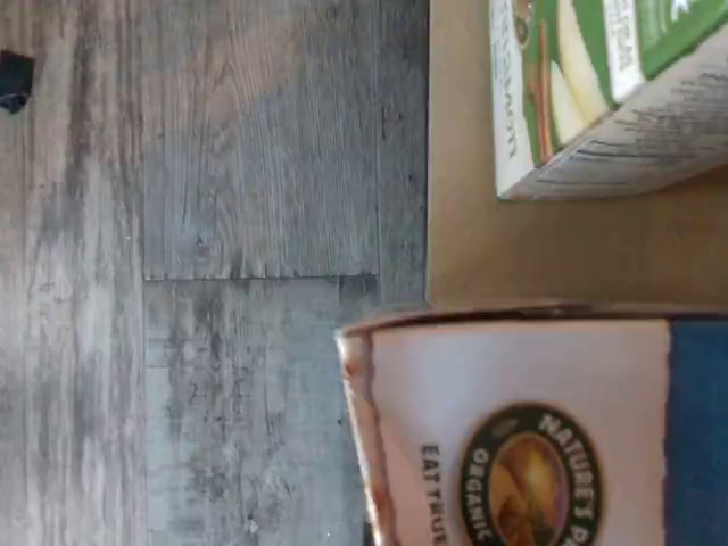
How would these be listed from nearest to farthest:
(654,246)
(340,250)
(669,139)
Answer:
(669,139), (654,246), (340,250)

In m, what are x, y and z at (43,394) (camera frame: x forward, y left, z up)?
(0.391, 0.187, -0.061)

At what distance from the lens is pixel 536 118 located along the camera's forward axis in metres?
0.211

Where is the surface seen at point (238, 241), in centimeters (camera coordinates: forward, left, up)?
(38.6, 7.6, 2.5)

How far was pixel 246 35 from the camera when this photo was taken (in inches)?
15.30

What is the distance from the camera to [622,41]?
137 millimetres

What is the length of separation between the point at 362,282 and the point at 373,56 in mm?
127

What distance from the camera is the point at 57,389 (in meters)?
0.391

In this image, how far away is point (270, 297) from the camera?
1.262 ft

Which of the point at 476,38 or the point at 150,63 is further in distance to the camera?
the point at 150,63

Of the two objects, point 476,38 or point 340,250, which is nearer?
point 476,38

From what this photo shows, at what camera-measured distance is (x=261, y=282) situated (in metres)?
0.385

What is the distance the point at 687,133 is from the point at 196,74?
0.297 metres

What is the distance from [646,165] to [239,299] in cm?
24.3

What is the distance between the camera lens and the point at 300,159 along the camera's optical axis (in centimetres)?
38.6

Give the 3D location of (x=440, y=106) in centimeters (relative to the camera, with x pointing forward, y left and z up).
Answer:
(30.2, -3.0, 7.9)

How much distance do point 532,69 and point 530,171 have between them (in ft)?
0.111

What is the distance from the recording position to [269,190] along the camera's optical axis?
386 mm

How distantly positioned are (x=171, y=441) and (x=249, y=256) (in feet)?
0.369

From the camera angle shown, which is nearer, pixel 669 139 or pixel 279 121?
pixel 669 139

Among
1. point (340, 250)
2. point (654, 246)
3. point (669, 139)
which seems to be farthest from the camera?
point (340, 250)

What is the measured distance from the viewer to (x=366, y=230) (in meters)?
0.383

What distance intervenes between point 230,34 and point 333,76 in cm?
6.3
